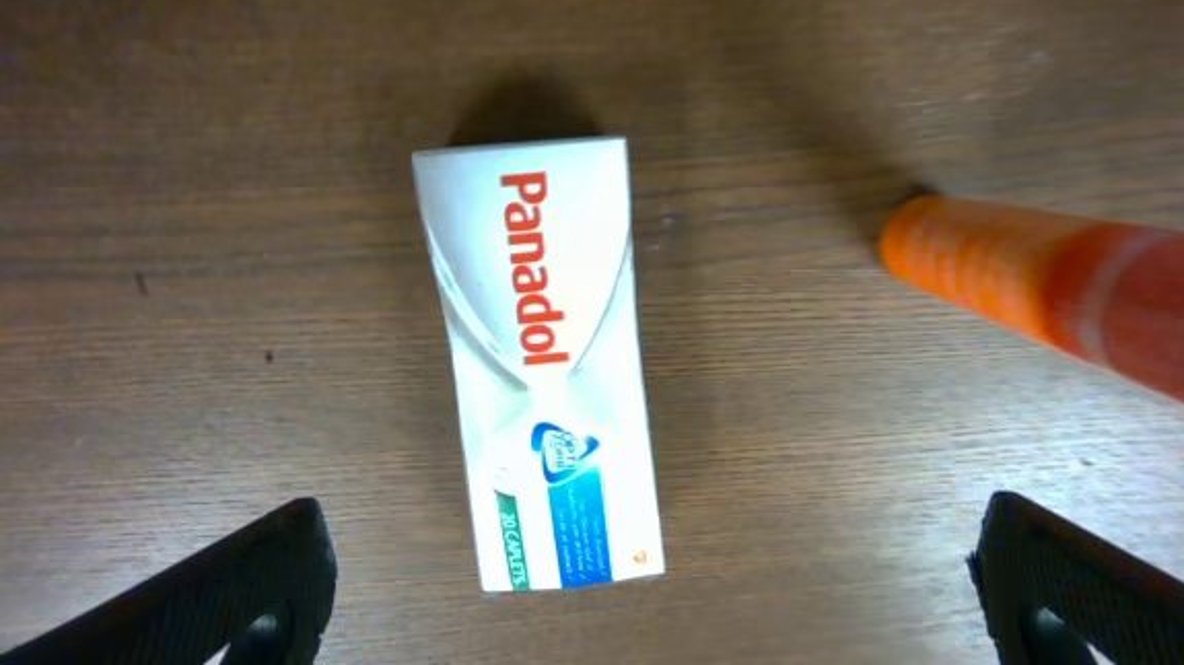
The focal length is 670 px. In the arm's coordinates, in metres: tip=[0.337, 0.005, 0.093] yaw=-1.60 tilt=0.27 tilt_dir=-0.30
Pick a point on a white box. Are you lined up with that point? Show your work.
White box: pixel (528, 200)
Spot straight below the gripper: (634, 370)
Offset right in the image ≈ -0.025 m
Offset up in the image ≈ 0.042 m
Image right, in the arm's axes = (cos(yaw), sin(yaw)) = (cos(-1.60), sin(-1.60)) = (-0.029, -1.000)
Image up, in the arm's axes = (-sin(yaw), cos(yaw)) = (1.000, -0.029)
Move = offset right · image right + offset up · image up = -0.025 · (-0.029, -1.000) + 0.042 · (1.000, -0.029) = (0.043, 0.024) m
Goal = tip + move = (0.337, 0.005) + (0.043, 0.024) = (0.380, 0.029) m
Distance to move = √(0.043² + 0.024²) = 0.049 m
Lined up (within 0.02 m)? 0.049 ≥ 0.02, so no
